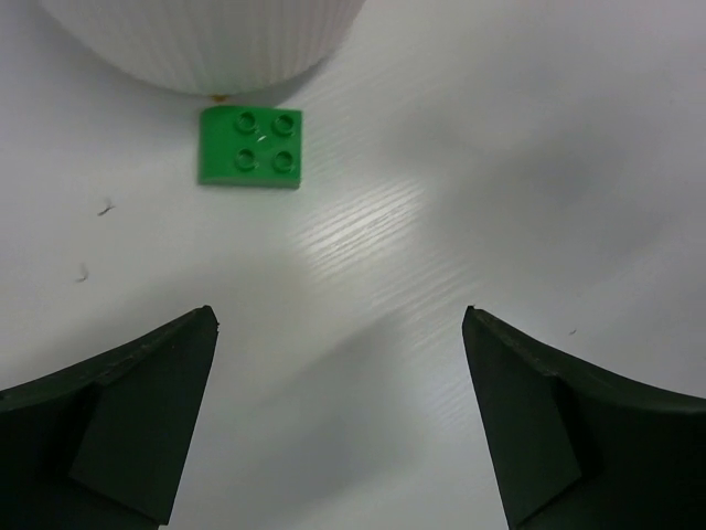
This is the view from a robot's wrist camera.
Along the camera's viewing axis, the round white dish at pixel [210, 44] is 13.9 cm out.
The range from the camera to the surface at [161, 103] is 19.9 cm.
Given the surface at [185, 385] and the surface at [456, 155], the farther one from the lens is the surface at [456, 155].
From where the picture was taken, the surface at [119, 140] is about 19.6 cm away.
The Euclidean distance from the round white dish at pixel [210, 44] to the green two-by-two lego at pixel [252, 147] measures 5.4 cm.
